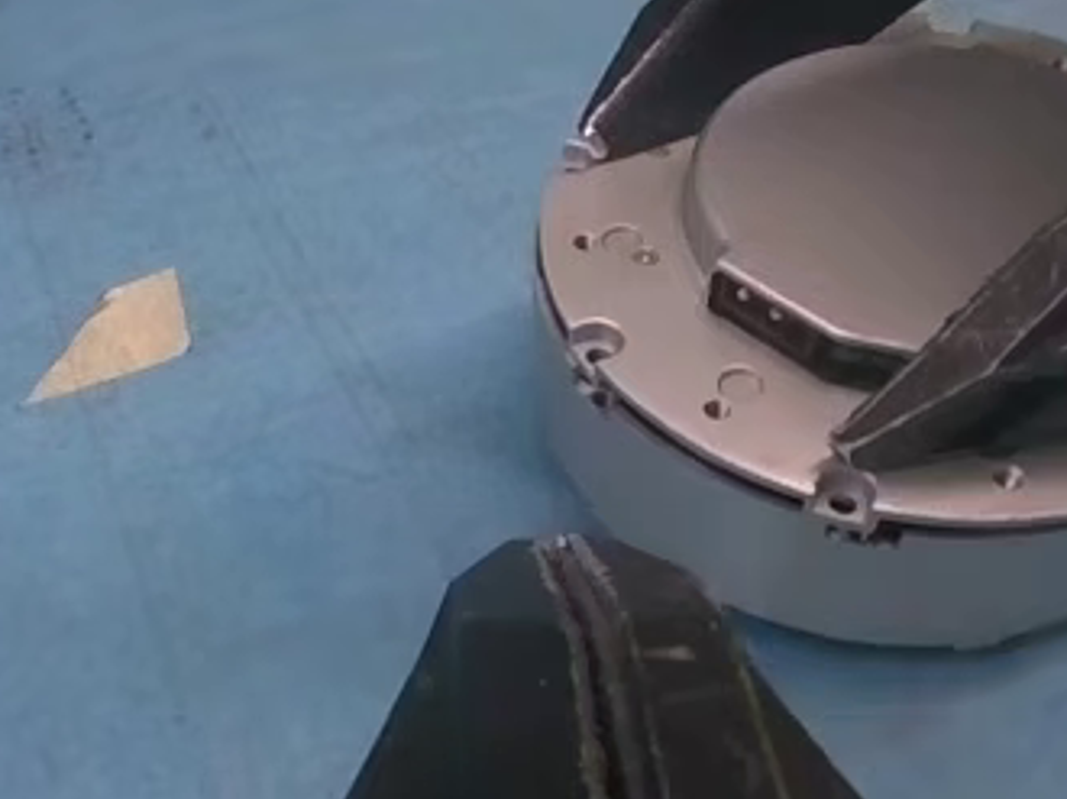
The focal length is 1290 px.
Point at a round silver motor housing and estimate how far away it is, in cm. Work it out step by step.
Position in the image: (738, 276)
Edges: (798, 64), (977, 645)
Apparent size = √((977 − 798)² + (645 − 64)²) = 608 px
True size ≈ 8.0 cm
Distance = focal length × true size ÷ apparent size = 1290 × 8.0 ÷ 608 = 17.0 cm
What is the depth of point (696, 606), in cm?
7.9
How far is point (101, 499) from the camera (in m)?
0.189
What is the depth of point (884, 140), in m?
0.163
